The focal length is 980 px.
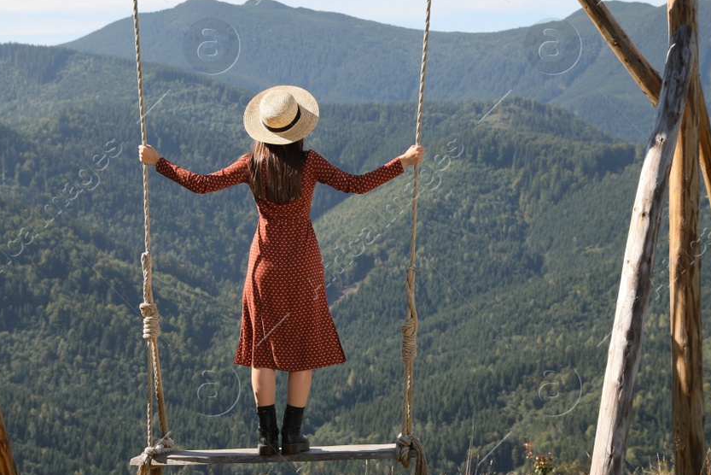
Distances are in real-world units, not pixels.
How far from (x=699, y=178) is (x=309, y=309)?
237 cm

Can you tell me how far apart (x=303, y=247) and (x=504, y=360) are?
7536 centimetres

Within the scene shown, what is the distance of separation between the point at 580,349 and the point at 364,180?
66771 mm

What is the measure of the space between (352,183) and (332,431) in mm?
74191

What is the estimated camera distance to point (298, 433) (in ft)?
19.4

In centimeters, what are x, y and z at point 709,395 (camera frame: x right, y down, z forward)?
(1701, 756, 4699)

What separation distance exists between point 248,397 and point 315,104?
241ft

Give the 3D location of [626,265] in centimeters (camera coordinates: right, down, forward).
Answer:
(141, 14, 509)

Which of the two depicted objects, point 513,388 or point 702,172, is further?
point 513,388

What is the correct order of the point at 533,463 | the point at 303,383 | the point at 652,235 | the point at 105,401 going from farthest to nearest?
the point at 105,401
the point at 533,463
the point at 303,383
the point at 652,235

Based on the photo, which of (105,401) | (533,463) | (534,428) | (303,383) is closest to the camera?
(303,383)

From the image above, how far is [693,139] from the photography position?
5.44 metres

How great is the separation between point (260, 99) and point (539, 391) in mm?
62811

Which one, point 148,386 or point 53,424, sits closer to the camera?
point 148,386

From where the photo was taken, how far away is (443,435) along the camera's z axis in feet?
218

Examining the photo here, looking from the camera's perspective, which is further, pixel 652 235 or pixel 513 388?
pixel 513 388

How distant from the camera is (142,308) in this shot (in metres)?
6.10

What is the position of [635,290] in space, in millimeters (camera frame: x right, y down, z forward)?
(1433, 269, 5008)

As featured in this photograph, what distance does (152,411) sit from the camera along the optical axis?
6.11 m

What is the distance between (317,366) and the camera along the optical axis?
6092mm

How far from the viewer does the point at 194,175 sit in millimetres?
5843

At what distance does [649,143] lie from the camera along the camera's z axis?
5.32m

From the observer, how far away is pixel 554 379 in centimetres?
6905
